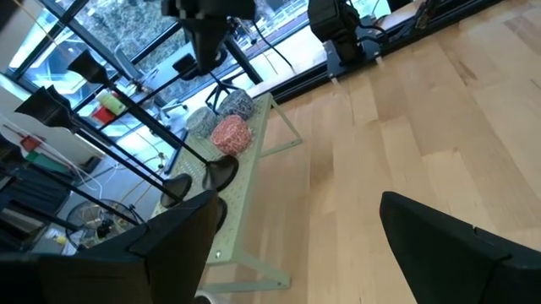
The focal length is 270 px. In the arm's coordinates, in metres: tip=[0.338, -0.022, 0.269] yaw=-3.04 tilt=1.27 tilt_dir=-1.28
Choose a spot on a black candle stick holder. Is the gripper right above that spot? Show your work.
Black candle stick holder: at (222, 168)
Where the gripper would land: below the picture
Error right in the picture ~ -0.180 m
Error up in the picture ~ 0.234 m
Picture right, in the arm's axes = (cos(yaw), sin(yaw)) = (cos(-3.04), sin(-3.04)) = (-0.995, -0.101)
Picture up, in the arm's axes = (-sin(yaw), cos(yaw)) = (0.101, -0.995)
Move = error right * picture right + error up * picture up = -0.180 * (-0.995, -0.101) + 0.234 * (0.101, -0.995) = (0.203, -0.215) m
Target = tip + move = (0.338, -0.022) + (0.203, -0.215) = (0.541, -0.237) m
Distance to move = sqrt(0.203**2 + (-0.215)**2) = 0.296 m
Lined up (within 0.02 m)? 0.296 >= 0.02, so no
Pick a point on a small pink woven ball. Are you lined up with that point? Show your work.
Small pink woven ball: at (232, 135)
Where the gripper would land: below the picture
Error right in the picture ~ -0.149 m
Error up in the picture ~ 0.267 m
Picture right, in the arm's axes = (cos(yaw), sin(yaw)) = (cos(-3.04), sin(-3.04)) = (-0.995, -0.101)
Picture up, in the arm's axes = (-sin(yaw), cos(yaw)) = (0.101, -0.995)
Move = error right * picture right + error up * picture up = -0.149 * (-0.995, -0.101) + 0.267 * (0.101, -0.995) = (0.175, -0.251) m
Target = tip + move = (0.338, -0.022) + (0.175, -0.251) = (0.513, -0.273) m
Distance to move = sqrt(0.175**2 + (-0.251)**2) = 0.306 m
Lined up (within 0.02 m)? 0.306 >= 0.02, so no
